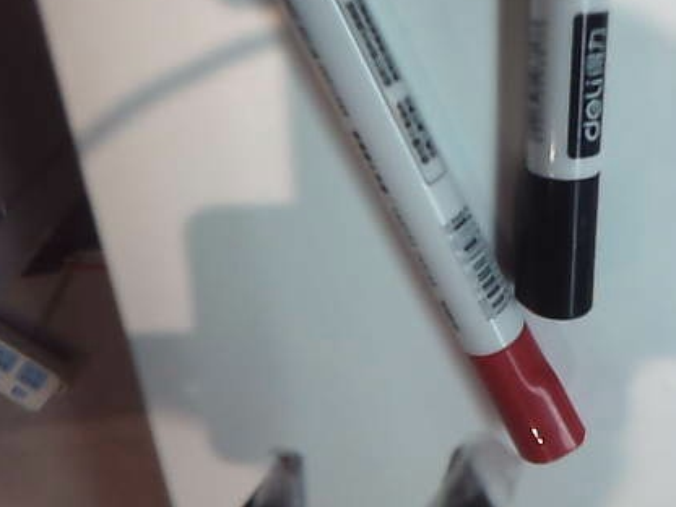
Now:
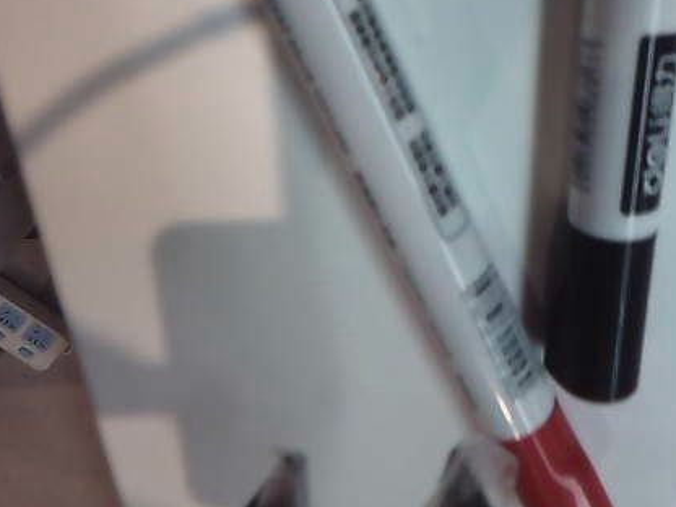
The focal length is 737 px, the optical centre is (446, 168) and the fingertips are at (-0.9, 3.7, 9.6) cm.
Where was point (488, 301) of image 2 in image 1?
[465, 235]
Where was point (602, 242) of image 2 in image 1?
[555, 181]
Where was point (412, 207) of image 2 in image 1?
[400, 156]
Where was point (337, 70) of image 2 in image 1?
[337, 47]
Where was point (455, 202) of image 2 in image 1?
[435, 154]
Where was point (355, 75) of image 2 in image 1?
[351, 51]
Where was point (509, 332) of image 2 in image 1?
[483, 262]
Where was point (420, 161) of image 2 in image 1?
[405, 119]
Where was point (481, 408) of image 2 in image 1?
[463, 329]
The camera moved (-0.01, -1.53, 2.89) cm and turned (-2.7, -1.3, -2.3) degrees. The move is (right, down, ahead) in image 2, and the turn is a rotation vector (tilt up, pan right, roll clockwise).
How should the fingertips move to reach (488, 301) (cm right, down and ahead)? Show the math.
Match in image 1: (465, 235)
Lens distortion: small
With the camera's turn undone = (465, 235) rotated by (2.7, 1.3, 2.3) degrees = (480, 201)
Shift in y = 201 − 301 = -100 px
Pixels from centre = 201 − 168 = 33 px
Depth = (focal length × move down − pixels from centre × move ahead) / shift = (737 × (-1.53) − 33 × 2.89) / (-100) = (-1127.61 − 95.37) / (-100) = -1222.98 / (-100) = 12.2 cm
Right of the camera = (x − centre x) × depth / focal length = (488 − 446) × 12.2 / 737 = 0.7 cm
Down from the camera = (y − centre y) × depth / focal length = (301 − 168) × 12.2 / 737 = 2.2 cm
From the fingertips = (right, down, depth) − fingertips = (0.7, 2.2, 12.2) − (-0.9, 3.7, 9.6) = (1.6, -1.5, 2.6) cm
Between the fingers? no
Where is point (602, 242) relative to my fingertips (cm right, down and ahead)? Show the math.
Match in image 1: (555, 181)
Lens distortion: small
With the camera's turn undone = (555, 181) rotated by (2.7, 1.3, 2.3) degrees = (572, 151)
Shift in y = 151 − 242 = -91 px
Pixels from centre = 151 − 168 = -17 px
Depth = (focal length × move down − pixels from centre × move ahead) / shift = (737 × (-1.53) − (-17) × 2.89) / (-91) = (-1127.61 − (-49.13)) / (-91) = -1078.48 / (-91) = 11.9 cm
Right of the camera = (x − centre x) × depth / focal length = (602 − 446) × 11.9 / 737 = 2.5 cm
Down from the camera = (y − centre y) × depth / focal length = (242 − 168) × 11.9 / 737 = 1.2 cm
From the fingertips = (right, down, depth) − fingertips = (2.5, 1.2, 11.9) − (-0.9, 3.7, 9.6) = (3.4, -2.5, 2.3) cm
Between the fingers? no
